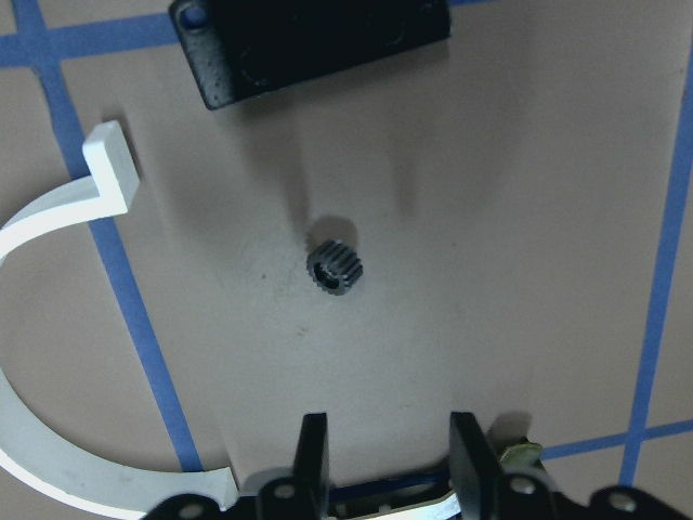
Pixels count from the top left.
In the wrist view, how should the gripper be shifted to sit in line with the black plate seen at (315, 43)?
0.024 m to the left, 0.129 m up
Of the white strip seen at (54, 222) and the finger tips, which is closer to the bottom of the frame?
the finger tips
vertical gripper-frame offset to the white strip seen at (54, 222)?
0.069 m up
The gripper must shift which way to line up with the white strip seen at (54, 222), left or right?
left
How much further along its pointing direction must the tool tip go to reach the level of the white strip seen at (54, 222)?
0.014 m
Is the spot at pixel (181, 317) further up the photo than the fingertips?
yes
